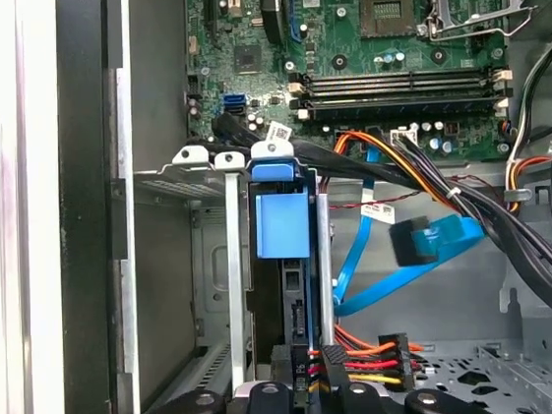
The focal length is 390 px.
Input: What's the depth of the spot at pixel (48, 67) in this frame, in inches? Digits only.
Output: 13.5
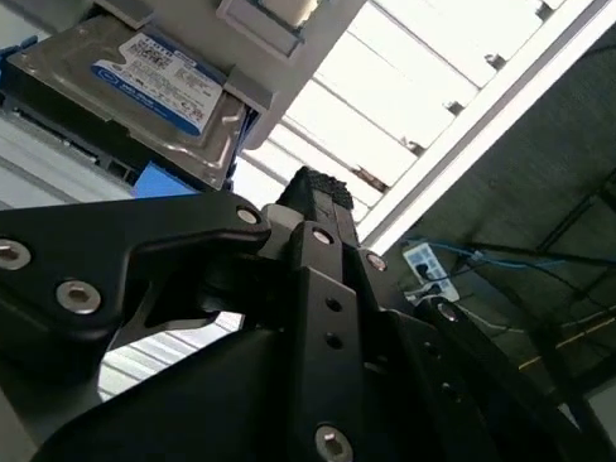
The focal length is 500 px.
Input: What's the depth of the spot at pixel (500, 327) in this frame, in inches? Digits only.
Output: 61.9
